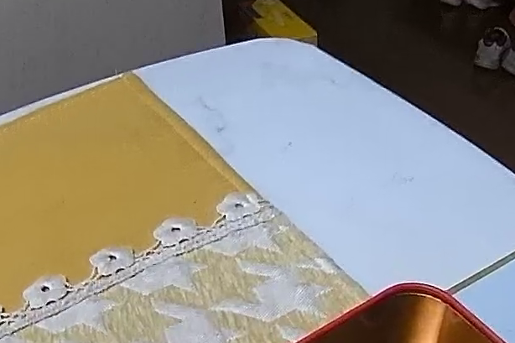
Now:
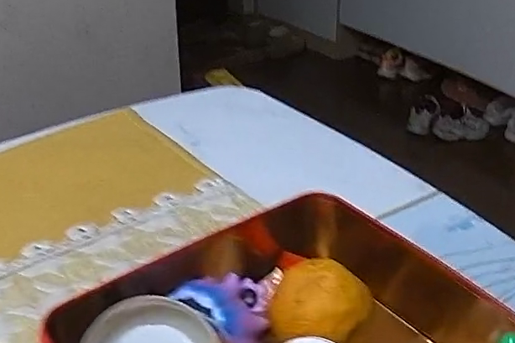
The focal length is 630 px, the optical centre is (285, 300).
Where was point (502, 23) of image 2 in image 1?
out of view
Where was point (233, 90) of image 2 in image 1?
[276, 45]
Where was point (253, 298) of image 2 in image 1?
out of view
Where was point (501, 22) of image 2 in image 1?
out of view
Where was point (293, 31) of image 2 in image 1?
out of view
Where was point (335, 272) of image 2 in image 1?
out of view
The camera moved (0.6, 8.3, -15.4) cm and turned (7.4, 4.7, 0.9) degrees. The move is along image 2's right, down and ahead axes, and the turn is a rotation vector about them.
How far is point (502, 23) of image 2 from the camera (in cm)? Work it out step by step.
In image 1: out of view, so can't triangulate
Depth ≈ 189.1 cm
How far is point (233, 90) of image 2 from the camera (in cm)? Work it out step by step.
In image 1: (276, 45)
Lens distortion: too large to triangulate
Depth ≈ 61.6 cm
